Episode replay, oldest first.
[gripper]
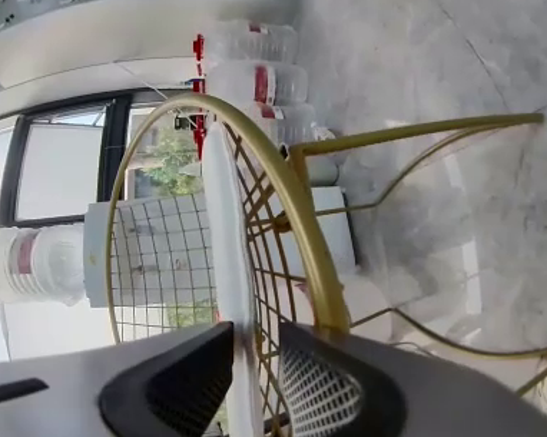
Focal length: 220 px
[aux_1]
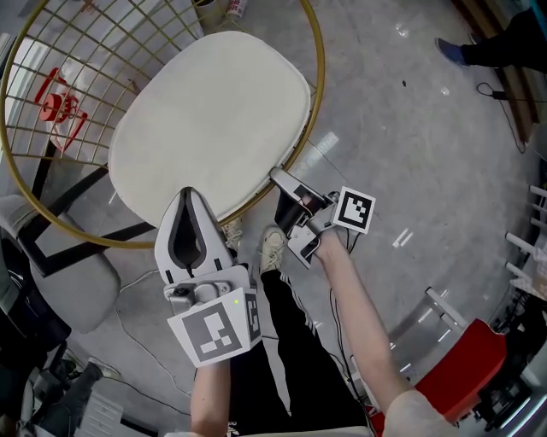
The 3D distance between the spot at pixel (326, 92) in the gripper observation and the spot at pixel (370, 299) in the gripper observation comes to 0.776 meters.
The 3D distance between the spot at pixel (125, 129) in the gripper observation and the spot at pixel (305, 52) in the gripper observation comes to 1.183 meters.
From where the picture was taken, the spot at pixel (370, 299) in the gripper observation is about 0.640 meters away.
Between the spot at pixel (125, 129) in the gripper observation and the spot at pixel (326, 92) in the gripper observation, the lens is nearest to the spot at pixel (326, 92) in the gripper observation.
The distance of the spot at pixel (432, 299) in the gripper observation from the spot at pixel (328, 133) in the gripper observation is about 0.605 meters.
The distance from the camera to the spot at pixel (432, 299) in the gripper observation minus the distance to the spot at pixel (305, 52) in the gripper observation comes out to -0.412 meters.
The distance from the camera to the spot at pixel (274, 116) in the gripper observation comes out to 0.806 meters.
